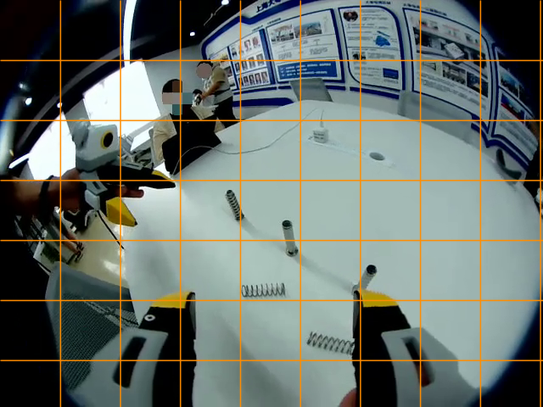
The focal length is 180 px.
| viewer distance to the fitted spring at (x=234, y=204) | 27.9 centimeters |
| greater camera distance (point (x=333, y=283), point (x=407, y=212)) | point (x=407, y=212) |
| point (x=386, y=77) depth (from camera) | 122.5 centimeters |
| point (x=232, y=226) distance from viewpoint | 29.4 centimeters |
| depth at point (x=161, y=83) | 278.5 centimeters |
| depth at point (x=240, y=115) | 360.7 centimeters |
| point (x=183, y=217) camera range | 34.0 centimeters |
